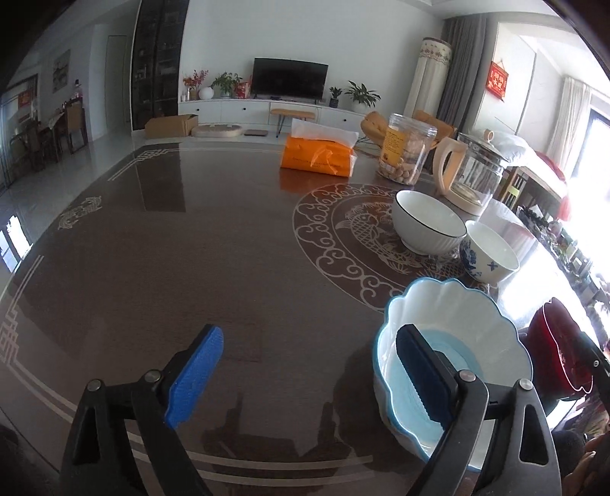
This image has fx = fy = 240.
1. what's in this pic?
A gripper with blue pads is over a dark patterned table holding bowls, a glass pitcher, a jar and an orange pack, with a living room behind.
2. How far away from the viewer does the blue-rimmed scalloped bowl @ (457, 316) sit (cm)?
Approximately 20.2 centimetres.
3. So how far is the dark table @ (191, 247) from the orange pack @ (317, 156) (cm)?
The distance is about 30.0 centimetres.
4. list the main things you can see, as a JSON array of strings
["dark table", "scalloped bowl", "white bowls", "red container", "glass pitcher", "jar", "orange pack", "TV", "potted plants", "cardboard box", "curtains", "gripper jaws"]
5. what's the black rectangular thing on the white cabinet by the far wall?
It's a flat-screen TV.
